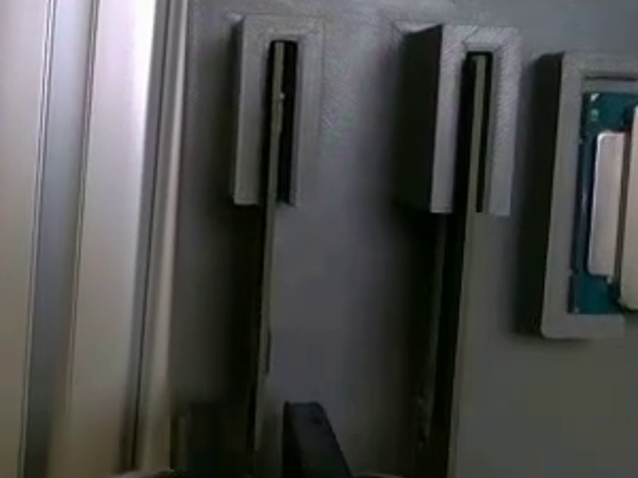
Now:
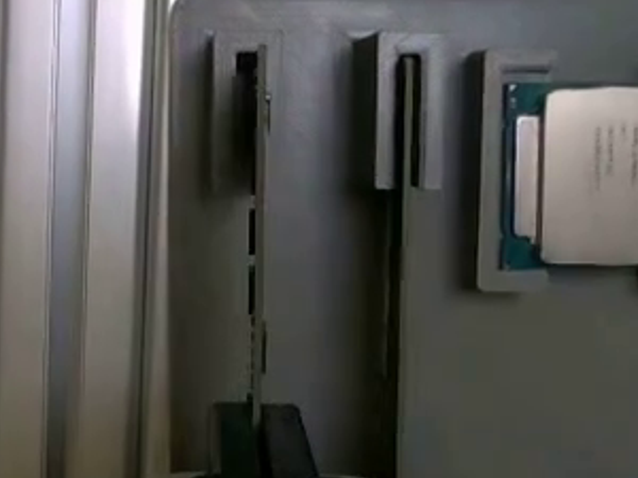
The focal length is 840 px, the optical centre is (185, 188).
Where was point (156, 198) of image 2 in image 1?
[162, 211]
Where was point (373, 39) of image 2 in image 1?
[434, 32]
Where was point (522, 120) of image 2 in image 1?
[603, 136]
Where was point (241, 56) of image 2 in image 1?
[275, 44]
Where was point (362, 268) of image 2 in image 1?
[403, 304]
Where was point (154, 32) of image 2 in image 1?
[167, 15]
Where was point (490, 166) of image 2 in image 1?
[562, 190]
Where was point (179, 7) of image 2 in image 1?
out of view
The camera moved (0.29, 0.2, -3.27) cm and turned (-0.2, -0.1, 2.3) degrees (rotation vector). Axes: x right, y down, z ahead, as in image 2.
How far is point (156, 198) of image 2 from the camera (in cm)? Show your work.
Same point in image 1: (162, 211)
Lens distortion: small
Without the rotation = (162, 211) rotated by (0.2, 0.1, -2.3) degrees = (164, 209)
Shift in y = 209 - 198 = 11 px
Pixels from centre = 209 - 188 = 21 px
Depth = (focal length * move down - pixels from centre * move ahead) / shift = (840 * 0.2 - 21 * (-3.27)) / 11 = (168 - (-68.67)) / 11 = 236.67 / 11 = 21.5 cm
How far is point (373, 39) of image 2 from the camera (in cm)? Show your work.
Same point in image 1: (434, 32)
Lens distortion: small
Without the rotation = (434, 32) rotated by (0.2, 0.1, -2.3) degrees = (429, 19)
Shift in x = 429 - 373 = 56 px
Pixels from centre = 429 - 185 = 244 px
Depth = (focal length * move right - pixels from centre * move ahead) / shift = (840 * 0.29 - 244 * (-3.27)) / 56 = (243.6 - (-797.88)) / 56 = 1041.48 / 56 = 18.6 cm
